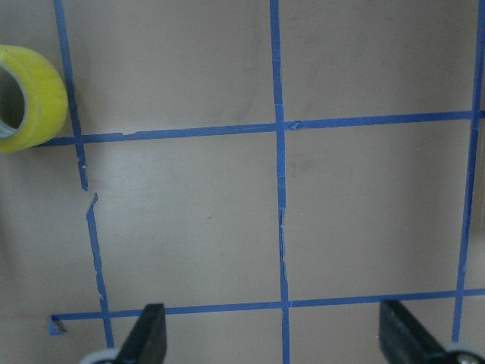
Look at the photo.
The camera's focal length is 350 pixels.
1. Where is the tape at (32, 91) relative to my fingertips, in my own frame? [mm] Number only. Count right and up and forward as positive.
[-217, 125, 195]
